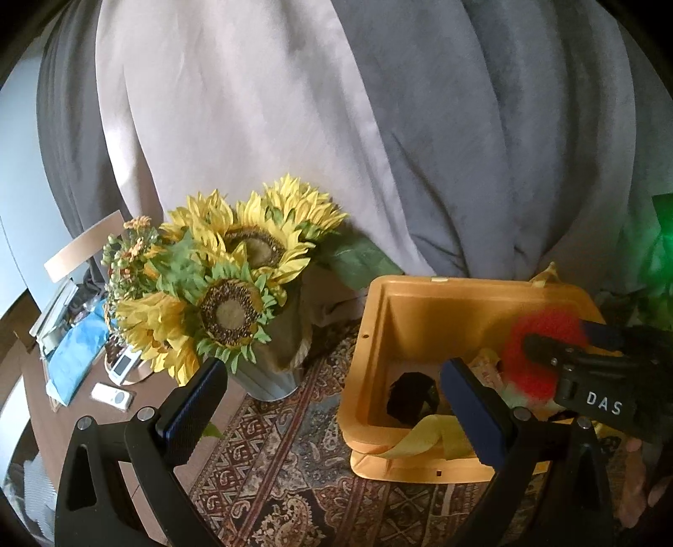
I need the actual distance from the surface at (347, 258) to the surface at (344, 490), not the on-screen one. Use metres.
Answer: approximately 0.27 m
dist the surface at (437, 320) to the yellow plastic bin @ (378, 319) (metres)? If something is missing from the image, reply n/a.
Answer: approximately 0.09 m
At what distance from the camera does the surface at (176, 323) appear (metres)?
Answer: approximately 0.15 m
